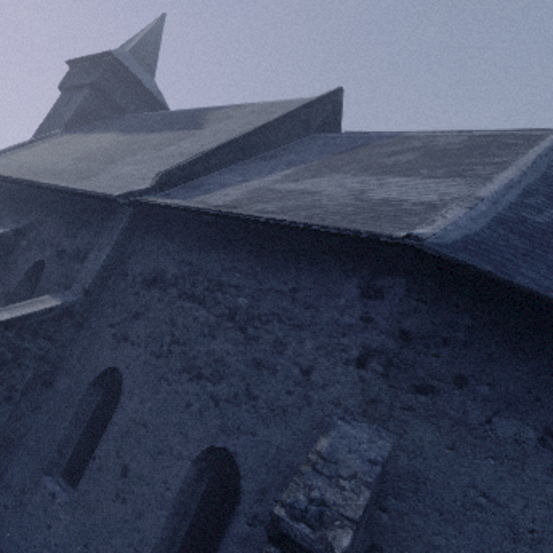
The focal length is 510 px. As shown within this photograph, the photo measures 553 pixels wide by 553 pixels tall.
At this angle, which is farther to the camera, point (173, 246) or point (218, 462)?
point (173, 246)

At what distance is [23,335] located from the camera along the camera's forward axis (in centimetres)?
917

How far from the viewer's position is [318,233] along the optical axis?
7.51 metres

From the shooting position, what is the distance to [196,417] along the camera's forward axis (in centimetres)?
762

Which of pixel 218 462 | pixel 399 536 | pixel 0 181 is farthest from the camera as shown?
pixel 0 181

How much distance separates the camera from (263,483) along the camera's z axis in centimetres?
668

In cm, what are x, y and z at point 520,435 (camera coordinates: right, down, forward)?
(258, 166, 653)

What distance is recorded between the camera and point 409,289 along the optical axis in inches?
267

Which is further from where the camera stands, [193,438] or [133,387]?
[133,387]

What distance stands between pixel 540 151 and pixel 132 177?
8.16 metres

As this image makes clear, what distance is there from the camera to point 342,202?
27.8ft

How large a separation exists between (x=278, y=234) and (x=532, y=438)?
4.01 m

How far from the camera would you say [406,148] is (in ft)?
36.7

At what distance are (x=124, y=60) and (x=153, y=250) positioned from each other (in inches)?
647

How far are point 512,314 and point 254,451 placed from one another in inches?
139

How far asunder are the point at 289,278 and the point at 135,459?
3542mm

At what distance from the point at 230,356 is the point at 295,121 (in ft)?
26.6

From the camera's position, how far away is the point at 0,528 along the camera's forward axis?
8.83 meters

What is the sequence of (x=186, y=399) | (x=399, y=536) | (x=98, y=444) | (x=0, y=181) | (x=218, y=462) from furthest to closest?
(x=0, y=181) → (x=98, y=444) → (x=186, y=399) → (x=218, y=462) → (x=399, y=536)

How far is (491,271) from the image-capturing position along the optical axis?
244 inches

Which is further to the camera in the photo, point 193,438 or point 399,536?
point 193,438

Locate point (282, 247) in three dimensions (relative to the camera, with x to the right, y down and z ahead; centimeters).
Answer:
(6, -49, 810)

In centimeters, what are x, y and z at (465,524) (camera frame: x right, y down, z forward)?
(190, 253, 631)
